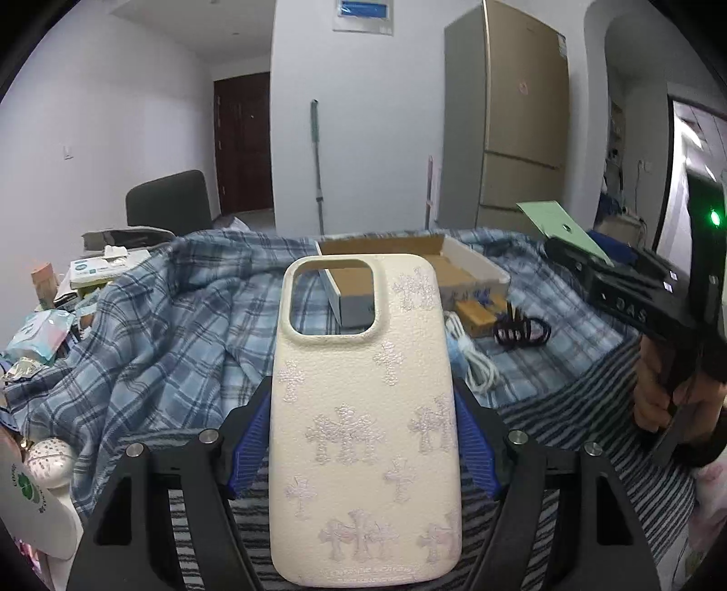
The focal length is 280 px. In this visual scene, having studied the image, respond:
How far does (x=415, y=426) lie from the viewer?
0.090 m

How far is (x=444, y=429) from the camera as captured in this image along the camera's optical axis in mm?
89

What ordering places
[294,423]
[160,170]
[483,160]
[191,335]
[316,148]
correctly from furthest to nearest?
[160,170] → [316,148] → [483,160] → [191,335] → [294,423]

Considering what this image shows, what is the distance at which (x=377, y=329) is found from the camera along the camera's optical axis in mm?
112

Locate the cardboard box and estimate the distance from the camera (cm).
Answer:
[473, 268], 42.8 cm

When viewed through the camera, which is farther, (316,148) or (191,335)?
(316,148)

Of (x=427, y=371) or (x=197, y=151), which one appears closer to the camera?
(x=427, y=371)

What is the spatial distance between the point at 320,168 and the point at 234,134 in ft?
9.746

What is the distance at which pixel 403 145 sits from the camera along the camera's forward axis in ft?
4.432

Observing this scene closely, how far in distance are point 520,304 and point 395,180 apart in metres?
1.305

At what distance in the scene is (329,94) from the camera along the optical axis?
1.144 metres

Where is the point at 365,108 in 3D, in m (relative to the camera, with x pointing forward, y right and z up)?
(1.212, 0.014, 1.055)

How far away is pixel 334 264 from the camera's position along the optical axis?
132mm

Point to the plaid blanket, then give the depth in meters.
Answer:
[182,328], 0.283 meters

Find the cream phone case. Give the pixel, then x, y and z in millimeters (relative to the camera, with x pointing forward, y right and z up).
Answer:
(364,409), at (93, 0, -36)

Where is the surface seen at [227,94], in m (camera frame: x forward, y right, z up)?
(2.777, -1.950, 3.043)

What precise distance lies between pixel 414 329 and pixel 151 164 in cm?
282.1

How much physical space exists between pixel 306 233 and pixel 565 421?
1533mm

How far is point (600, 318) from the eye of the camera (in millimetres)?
336

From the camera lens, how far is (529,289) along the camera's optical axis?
1.359ft
